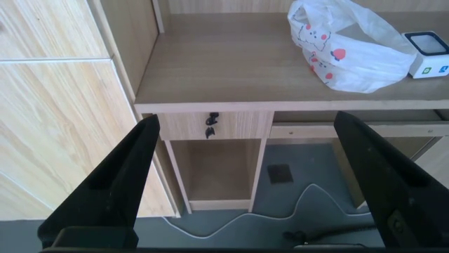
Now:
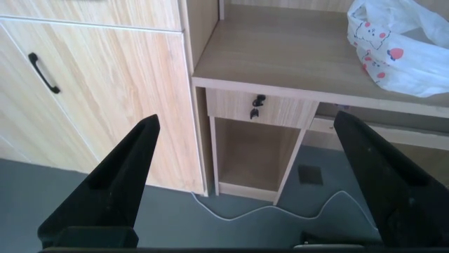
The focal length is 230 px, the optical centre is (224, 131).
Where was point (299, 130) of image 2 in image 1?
[259, 140]
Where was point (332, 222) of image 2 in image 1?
[307, 217]
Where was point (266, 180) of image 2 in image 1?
[237, 189]
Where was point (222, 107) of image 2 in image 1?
[174, 130]
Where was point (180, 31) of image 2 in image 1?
[108, 57]
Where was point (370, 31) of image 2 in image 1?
[311, 33]
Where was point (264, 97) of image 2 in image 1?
[217, 114]
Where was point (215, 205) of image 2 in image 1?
[190, 225]
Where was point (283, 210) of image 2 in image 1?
[259, 215]
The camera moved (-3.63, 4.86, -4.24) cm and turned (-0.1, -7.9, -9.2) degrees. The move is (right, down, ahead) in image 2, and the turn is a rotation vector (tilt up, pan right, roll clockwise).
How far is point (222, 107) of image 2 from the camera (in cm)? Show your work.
Same point in image 1: (174, 130)
Lens distortion: small
With the camera's turn undone = (174, 130) rotated by (0.1, 7.9, 9.2) degrees = (207, 124)
Parallax in y = 124 − 107 = 17 px
Pixels from centre = 124 − 131 = -7 px
Depth = (focal length × move down − pixels from centre × move ahead) ÷ parallax = (230 × 4.86 − (-7) × (-4.24)) ÷ 17 = (1117.8 − 29.68) ÷ 17 = 1088.12 ÷ 17 = 64.0 cm
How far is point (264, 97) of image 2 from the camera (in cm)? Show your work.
Same point in image 1: (217, 114)
Lens distortion: small
With the camera's turn undone = (217, 114) rotated by (0.1, 7.9, 9.2) degrees = (252, 115)
Parallax in y = 115 − 97 = 18 px
Pixels from centre = 115 − 131 = -16 px
Depth = (focal length × move down − pixels from centre × move ahead) ÷ parallax = (230 × 4.86 − (-16) × (-4.24)) ÷ 18 = (1117.8 − 67.84) ÷ 18 = 1049.96 ÷ 18 = 58.3 cm
